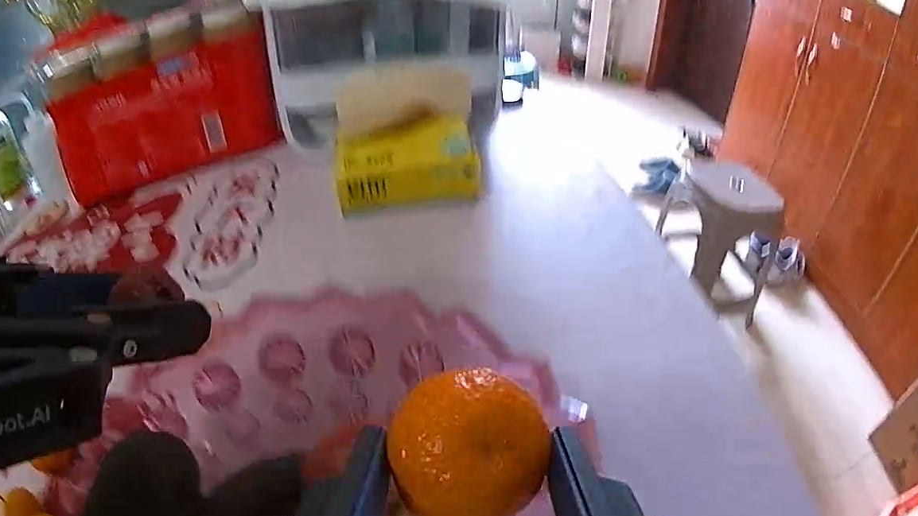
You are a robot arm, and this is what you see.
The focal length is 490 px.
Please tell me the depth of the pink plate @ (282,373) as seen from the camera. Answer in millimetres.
272 mm

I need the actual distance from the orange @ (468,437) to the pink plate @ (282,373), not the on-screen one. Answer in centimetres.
20.4 cm

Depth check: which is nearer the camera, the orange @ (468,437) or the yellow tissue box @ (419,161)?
the orange

